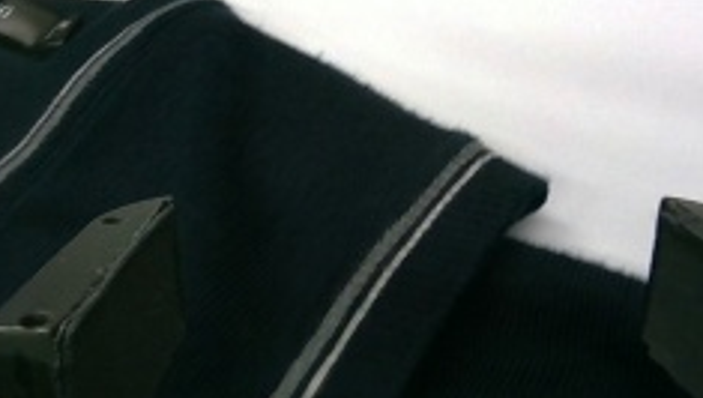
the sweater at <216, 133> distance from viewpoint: 183 millimetres
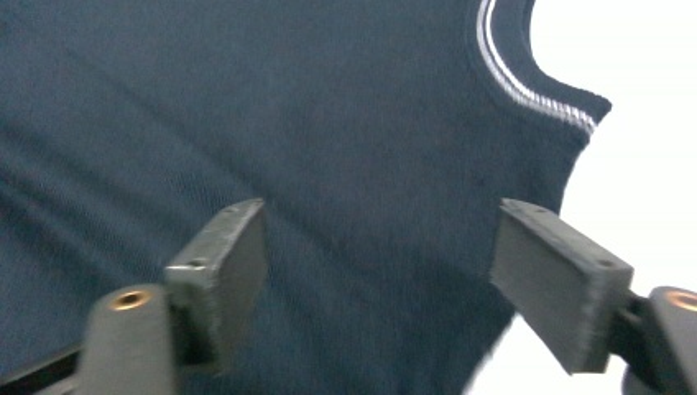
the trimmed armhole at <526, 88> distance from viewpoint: 174 millimetres
